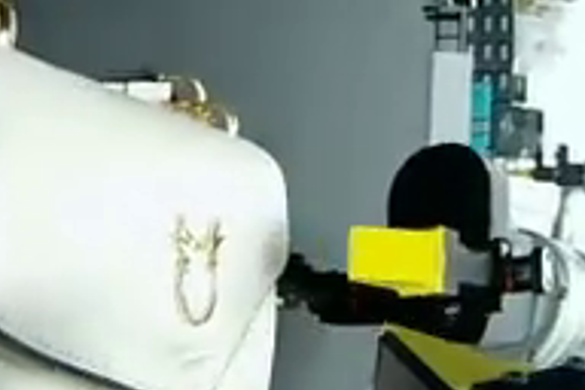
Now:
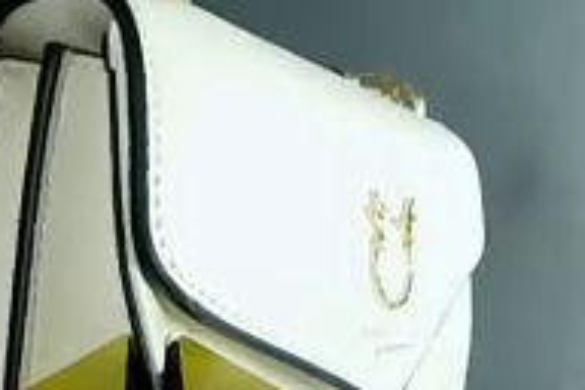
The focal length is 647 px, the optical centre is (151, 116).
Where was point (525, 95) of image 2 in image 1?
[298, 43]
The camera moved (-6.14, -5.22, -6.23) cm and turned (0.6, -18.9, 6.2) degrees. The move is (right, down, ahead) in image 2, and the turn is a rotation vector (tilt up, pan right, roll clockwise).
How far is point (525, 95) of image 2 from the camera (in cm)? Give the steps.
Same point in image 1: (298, 43)
Lens distortion: too large to triangulate
Depth ≈ 47.3 cm
